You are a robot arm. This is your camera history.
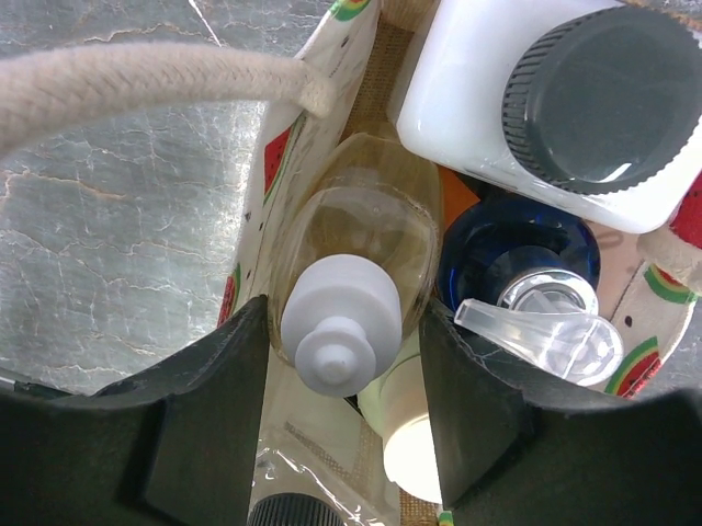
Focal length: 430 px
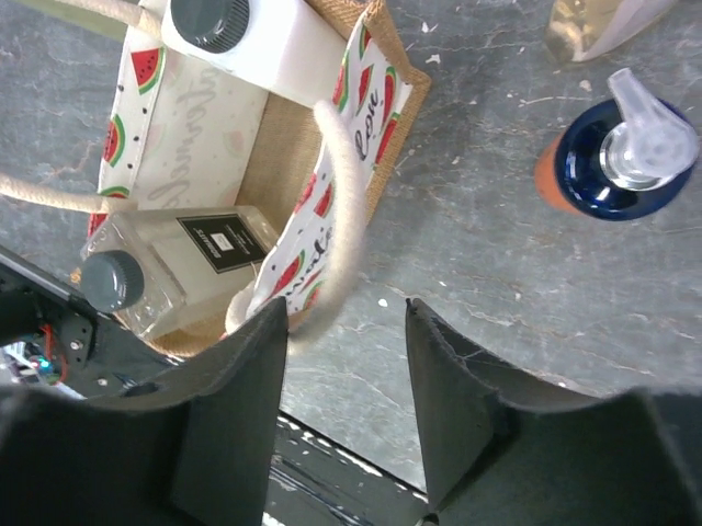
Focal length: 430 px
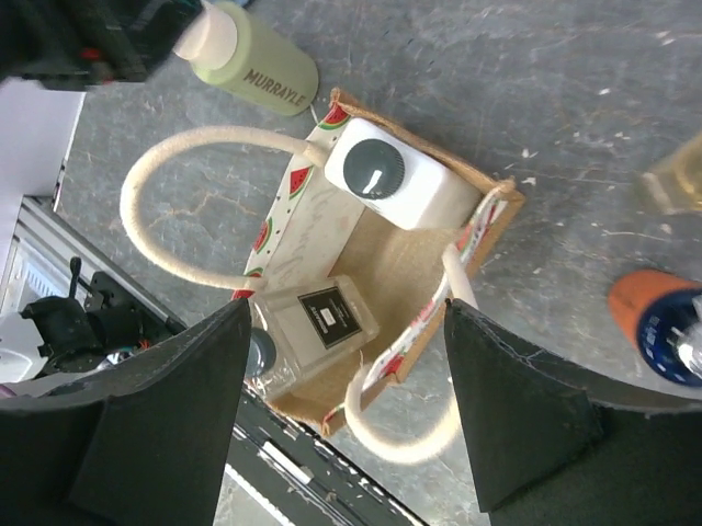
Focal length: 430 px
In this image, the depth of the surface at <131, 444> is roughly 0.068 metres.
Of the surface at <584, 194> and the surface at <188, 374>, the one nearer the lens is the surface at <188, 374>.
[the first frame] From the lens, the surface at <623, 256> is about 0.158 metres away.
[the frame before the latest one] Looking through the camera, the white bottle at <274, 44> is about 0.204 metres away.
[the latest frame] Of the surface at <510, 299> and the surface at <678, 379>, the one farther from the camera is the surface at <510, 299>.
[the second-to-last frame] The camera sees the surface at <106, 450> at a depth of 0.045 metres.
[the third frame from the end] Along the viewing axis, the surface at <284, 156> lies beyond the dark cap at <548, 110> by 0.052 metres.
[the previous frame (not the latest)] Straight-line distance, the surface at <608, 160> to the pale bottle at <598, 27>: 0.104 metres.
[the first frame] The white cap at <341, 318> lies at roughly 0.111 metres from the camera.
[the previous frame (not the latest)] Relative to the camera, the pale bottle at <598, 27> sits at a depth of 0.222 metres.
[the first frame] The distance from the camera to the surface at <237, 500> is 0.097 metres.
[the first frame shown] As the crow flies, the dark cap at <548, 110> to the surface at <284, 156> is 0.079 metres.
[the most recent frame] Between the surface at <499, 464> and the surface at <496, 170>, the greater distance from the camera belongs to the surface at <496, 170>.
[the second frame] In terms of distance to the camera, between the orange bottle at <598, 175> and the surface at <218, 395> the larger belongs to the orange bottle at <598, 175>.
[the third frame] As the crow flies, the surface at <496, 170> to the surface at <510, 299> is 0.120 metres.
